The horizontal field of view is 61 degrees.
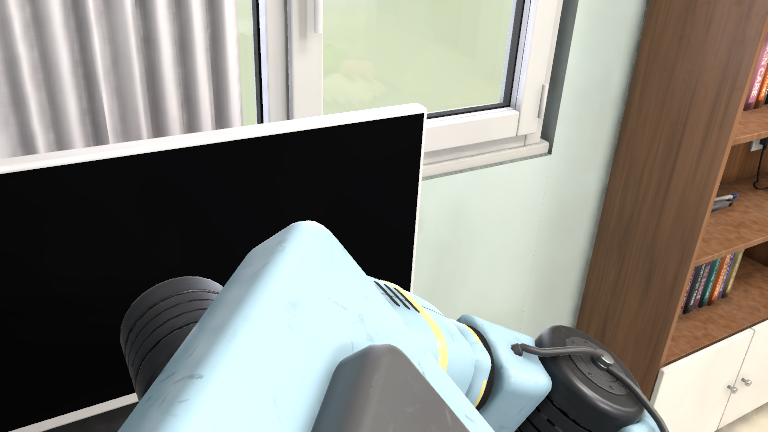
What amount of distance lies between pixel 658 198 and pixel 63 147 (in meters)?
1.336

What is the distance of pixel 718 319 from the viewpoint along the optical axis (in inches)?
76.20

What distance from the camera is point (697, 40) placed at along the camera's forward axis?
1450 millimetres

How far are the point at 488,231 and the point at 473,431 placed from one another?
52.16 inches

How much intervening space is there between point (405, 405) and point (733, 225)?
1822 millimetres

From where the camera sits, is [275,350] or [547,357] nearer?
[275,350]

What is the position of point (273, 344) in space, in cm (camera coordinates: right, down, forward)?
(-3.7, 4.3, 21.8)

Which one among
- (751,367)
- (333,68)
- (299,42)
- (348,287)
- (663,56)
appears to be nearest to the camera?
(348,287)

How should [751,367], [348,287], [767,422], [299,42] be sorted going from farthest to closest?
[767,422]
[751,367]
[299,42]
[348,287]

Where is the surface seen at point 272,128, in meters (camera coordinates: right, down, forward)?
(-0.148, -0.116, 0.865)

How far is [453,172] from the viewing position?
1482 millimetres

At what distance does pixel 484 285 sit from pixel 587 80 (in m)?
0.569

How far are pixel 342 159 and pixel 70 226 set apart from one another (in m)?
0.365

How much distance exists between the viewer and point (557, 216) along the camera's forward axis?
1.722 m

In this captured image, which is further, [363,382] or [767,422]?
[767,422]

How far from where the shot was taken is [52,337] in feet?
2.713

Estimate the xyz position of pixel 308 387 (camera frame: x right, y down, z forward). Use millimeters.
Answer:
(-26, 59, 222)

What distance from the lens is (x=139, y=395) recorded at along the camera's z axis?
329mm

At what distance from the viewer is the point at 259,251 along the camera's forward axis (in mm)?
272

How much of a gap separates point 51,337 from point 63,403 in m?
0.109

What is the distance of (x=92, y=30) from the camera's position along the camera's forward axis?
2.889 feet

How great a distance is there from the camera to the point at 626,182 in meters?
1.699

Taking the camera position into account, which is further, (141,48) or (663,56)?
(663,56)
